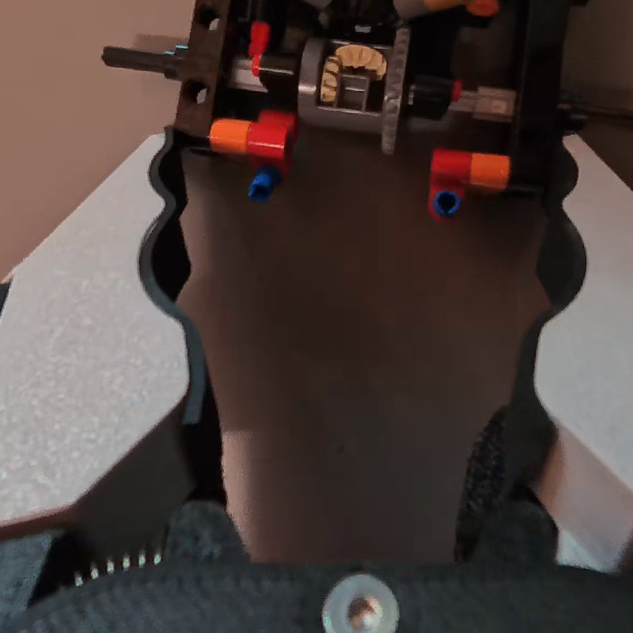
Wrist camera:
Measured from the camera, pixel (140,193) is eleven centimetres away.
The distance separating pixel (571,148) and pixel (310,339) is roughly eight centimetres.
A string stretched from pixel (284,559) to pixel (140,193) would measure ten centimetres.
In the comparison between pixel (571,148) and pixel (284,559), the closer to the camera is pixel (571,148).
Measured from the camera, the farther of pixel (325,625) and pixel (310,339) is pixel (310,339).
